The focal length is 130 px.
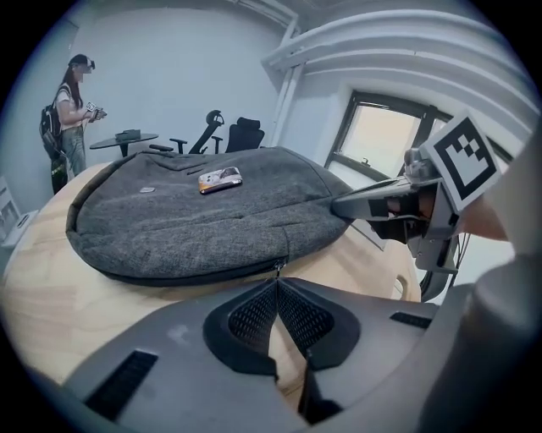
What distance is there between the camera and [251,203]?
0.542 ft

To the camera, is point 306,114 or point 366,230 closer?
point 366,230

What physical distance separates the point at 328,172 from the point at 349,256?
0.154m

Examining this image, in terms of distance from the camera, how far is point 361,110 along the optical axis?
1038mm

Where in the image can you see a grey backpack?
[196,221]

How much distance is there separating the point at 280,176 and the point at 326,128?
4.773ft

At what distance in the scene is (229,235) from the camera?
102mm

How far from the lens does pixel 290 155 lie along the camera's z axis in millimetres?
236

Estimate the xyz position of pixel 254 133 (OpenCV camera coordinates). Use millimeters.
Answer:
(-263, -1193, 1634)

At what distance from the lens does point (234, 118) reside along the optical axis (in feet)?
5.041

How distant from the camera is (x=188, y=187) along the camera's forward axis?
18.7 cm

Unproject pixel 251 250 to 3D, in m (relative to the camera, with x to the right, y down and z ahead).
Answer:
(-0.016, 0.027, 0.097)

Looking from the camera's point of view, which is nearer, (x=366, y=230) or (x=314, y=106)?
(x=366, y=230)

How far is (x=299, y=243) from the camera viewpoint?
119 millimetres

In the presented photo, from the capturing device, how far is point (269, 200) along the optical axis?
168 mm

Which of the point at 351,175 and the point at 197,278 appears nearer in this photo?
the point at 197,278

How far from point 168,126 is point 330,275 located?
83.16 inches

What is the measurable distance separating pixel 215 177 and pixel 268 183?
8.8cm
